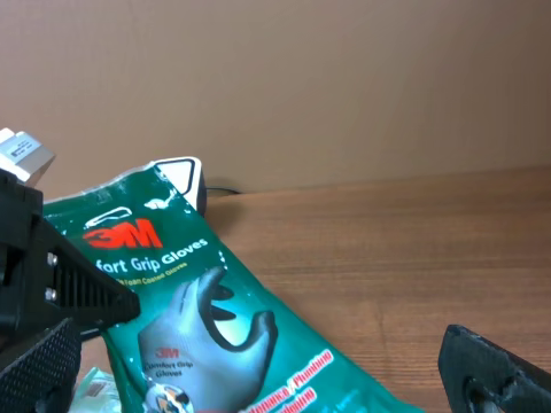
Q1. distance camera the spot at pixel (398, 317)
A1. About 34.7 cm

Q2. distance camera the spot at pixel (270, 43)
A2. About 53.6 cm

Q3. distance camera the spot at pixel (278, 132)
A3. About 59.7 cm

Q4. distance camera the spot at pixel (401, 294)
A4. About 37.4 cm

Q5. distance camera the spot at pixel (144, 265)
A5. About 25.3 cm

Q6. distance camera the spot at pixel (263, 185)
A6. About 64.1 cm

